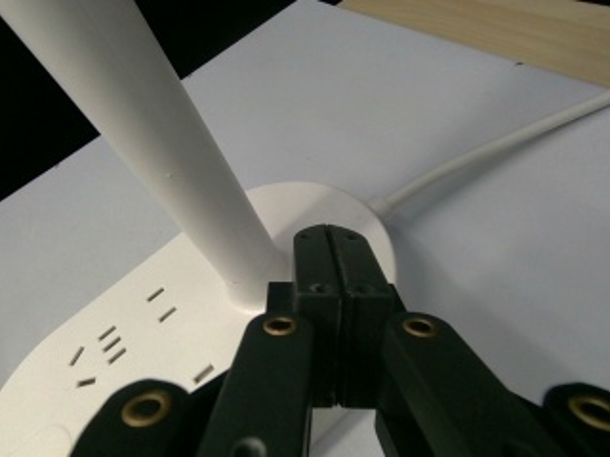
the spot at <182, 143> camera depth	10 cm
the spot at <551, 414> depth	6 cm
measured depth of the post at <157, 143>	9 cm
the spot at <39, 322> z distance from camera	22 cm
the spot at <307, 334> compared to the spot at <517, 292>, nearer	the spot at <307, 334>
the spot at <206, 330> to the post at <157, 143> straight line	8 cm
the spot at <206, 330> or the spot at <399, 94> farther away	the spot at <399, 94>
